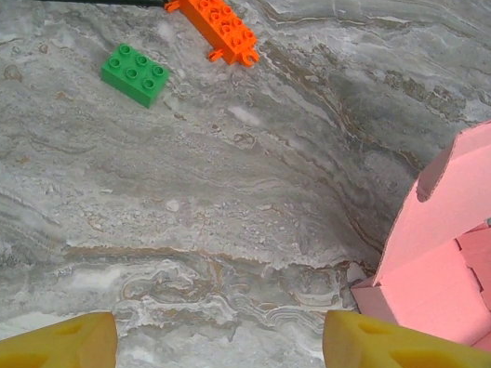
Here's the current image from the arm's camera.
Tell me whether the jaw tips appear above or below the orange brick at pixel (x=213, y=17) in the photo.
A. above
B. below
B
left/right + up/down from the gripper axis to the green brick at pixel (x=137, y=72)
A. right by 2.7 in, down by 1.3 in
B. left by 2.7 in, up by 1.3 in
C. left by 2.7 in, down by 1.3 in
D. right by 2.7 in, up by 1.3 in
B
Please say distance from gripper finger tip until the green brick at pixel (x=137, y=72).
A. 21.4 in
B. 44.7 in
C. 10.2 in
C
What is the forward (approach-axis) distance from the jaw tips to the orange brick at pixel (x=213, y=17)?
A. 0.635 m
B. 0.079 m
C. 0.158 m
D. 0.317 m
D
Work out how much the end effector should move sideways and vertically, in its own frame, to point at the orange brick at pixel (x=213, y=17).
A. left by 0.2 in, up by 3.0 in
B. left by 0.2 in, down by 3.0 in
A
